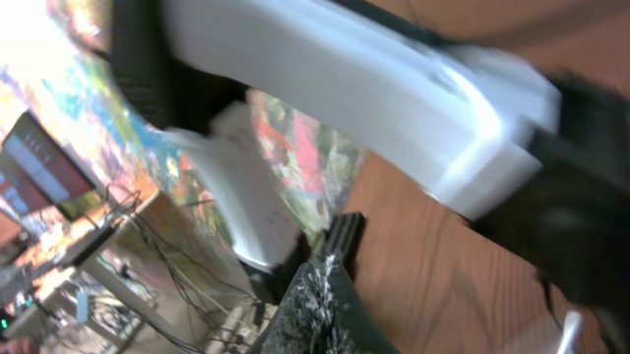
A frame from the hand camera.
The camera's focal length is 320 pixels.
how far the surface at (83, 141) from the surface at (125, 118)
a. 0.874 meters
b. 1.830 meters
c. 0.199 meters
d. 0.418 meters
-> d
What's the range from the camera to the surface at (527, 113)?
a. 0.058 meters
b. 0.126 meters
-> b
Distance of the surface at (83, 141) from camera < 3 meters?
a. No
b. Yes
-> b
